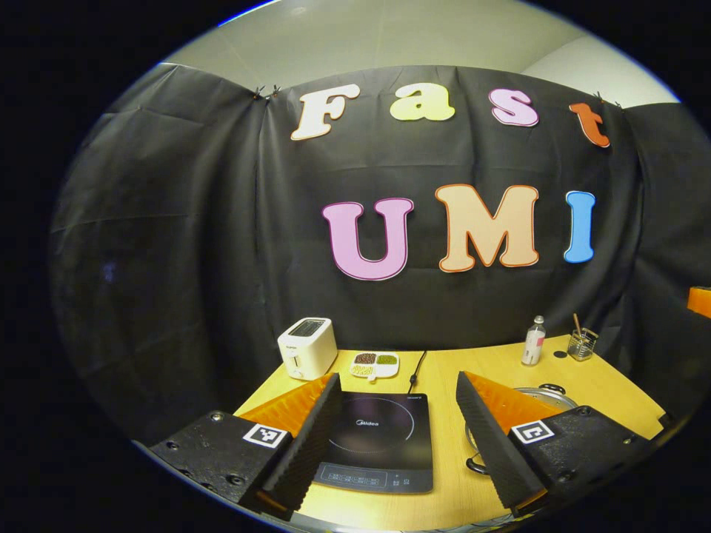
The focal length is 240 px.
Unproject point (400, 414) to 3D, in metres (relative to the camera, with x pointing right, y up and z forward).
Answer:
(0.082, -0.365, 0.417)

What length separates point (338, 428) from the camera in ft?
1.261

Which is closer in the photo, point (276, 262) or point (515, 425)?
point (515, 425)

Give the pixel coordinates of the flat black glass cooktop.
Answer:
(379, 443)

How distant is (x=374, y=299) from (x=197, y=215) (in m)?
0.675

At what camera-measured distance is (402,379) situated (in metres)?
0.607

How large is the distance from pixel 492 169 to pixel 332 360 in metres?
0.879

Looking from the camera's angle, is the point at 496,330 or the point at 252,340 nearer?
the point at 496,330

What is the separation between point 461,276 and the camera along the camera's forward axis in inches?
27.21

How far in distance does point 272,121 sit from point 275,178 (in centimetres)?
34.3

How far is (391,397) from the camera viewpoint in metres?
0.483

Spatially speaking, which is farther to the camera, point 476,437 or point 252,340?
point 252,340

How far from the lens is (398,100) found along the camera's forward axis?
0.665 metres

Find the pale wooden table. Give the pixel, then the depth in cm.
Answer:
(440, 374), 60.1 cm

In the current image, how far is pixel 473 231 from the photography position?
0.635m

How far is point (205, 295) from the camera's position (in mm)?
673

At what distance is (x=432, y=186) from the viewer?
26.34 inches

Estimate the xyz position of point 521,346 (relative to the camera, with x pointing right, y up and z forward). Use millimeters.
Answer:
(573, -326, 638)

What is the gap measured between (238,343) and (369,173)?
0.845 metres
